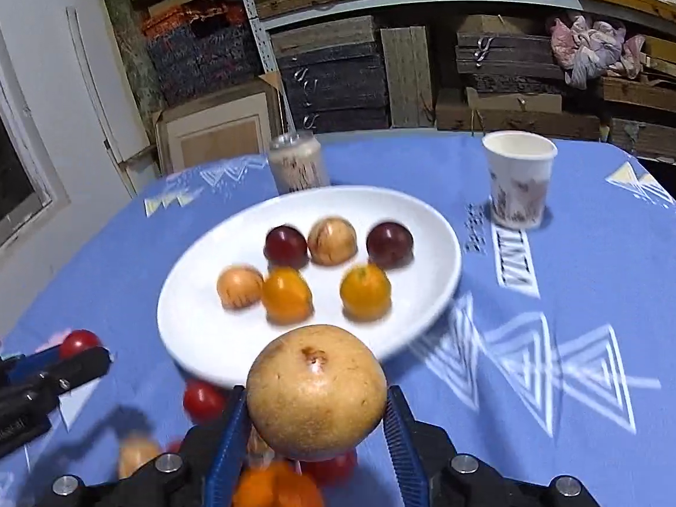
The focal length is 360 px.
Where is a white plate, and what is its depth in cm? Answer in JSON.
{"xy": [216, 344], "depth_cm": 27.7}
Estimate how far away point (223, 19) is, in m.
1.251
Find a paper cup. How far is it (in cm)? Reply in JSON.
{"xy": [520, 174], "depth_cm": 27.0}
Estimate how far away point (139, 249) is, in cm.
47.4
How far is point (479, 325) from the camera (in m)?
0.242
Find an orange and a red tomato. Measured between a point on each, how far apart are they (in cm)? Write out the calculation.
Orange: at (367, 288), depth: about 24.6 cm
Red tomato: at (203, 402), depth: about 22.2 cm
Gap in the image plane: about 13.1 cm
Depth gap = 24.6 - 22.2 = 2.4 cm
Straight-line distance = sqrt(gap in the image plane^2 + depth gap^2) = sqrt(13.1^2 + 2.4^2) = 13.3 cm
